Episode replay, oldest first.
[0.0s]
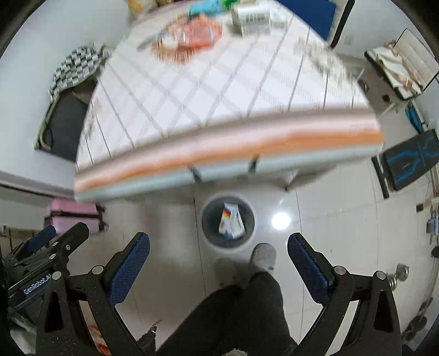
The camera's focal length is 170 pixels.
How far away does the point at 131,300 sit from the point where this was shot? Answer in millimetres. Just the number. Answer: 960
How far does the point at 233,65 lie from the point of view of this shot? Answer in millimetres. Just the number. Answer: 269
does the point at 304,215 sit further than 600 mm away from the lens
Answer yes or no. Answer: Yes
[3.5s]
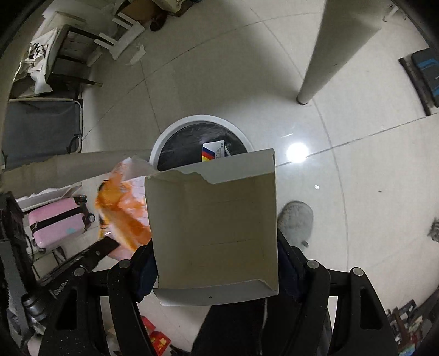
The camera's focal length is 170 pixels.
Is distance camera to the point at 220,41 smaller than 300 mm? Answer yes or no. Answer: No
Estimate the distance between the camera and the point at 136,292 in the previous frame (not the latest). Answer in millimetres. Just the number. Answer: 964
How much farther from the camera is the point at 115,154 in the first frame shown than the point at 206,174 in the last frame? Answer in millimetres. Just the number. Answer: 201
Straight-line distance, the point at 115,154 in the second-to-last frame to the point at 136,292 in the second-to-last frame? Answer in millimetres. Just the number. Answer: 1155
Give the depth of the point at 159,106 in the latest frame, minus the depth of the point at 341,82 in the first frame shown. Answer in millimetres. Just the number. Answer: 404
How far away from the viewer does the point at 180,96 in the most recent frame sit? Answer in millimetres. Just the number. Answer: 584
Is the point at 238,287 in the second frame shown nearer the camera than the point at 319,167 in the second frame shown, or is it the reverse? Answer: point at 238,287 in the second frame shown
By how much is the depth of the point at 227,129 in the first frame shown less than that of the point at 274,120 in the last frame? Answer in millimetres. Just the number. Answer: 258
